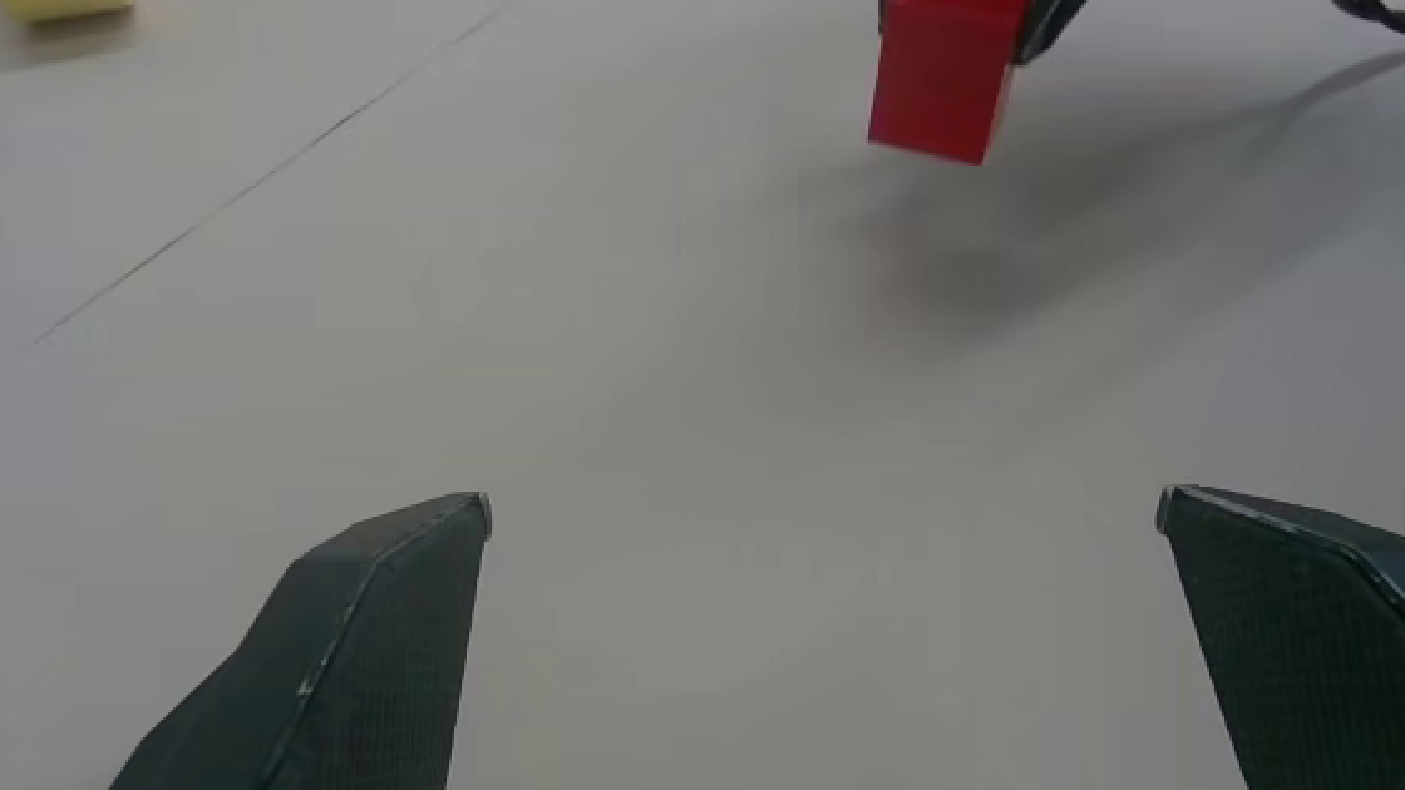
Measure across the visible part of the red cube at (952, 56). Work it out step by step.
Physical size ≈ 3.5 cm
Edges: (880, 38), (1009, 70)
Size in the image = sqrt((1009 - 880)^2 + (70 - 38)^2) = 133 px
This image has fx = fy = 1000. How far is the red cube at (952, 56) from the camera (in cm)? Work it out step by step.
Distance = focal length * physical size / size in the image = 1000 * 3.5 / 133 = 26.3 cm
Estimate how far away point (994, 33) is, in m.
0.253
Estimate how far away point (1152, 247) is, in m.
0.301
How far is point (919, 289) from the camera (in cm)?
28.6
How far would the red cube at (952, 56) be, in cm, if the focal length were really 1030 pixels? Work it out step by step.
Distance = focal length * physical size / size in the image = 1030 * 3.5 / 133 = 27.1 cm
